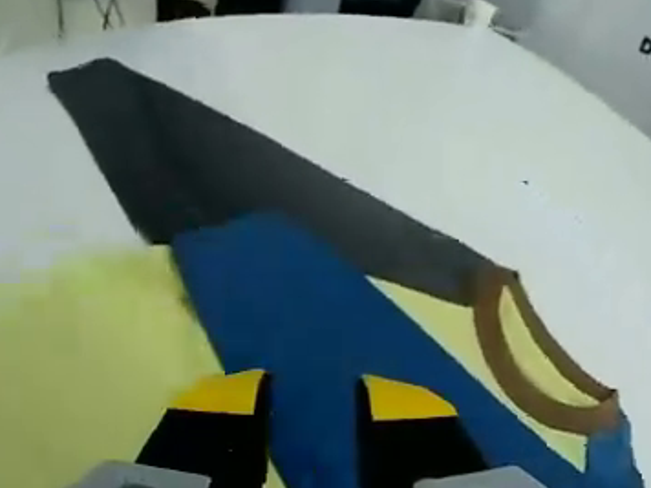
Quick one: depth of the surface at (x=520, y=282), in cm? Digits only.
24.7

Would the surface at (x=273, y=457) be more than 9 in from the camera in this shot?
No.

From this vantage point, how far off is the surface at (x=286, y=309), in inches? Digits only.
7.8

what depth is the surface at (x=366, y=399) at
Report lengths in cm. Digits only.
9.5

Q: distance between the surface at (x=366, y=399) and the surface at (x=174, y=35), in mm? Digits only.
513

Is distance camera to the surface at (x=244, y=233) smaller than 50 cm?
Yes.

